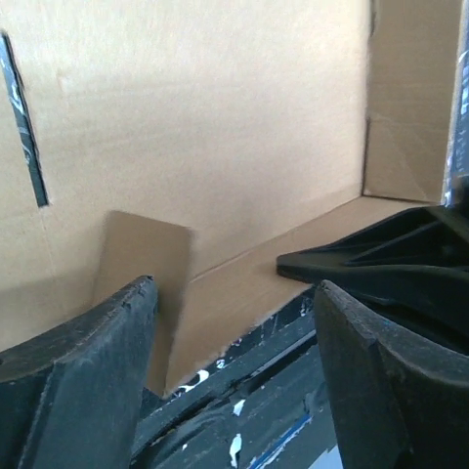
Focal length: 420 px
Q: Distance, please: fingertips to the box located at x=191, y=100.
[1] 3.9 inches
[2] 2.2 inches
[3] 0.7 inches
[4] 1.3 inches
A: 1
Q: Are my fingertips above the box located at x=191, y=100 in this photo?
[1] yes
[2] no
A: 2
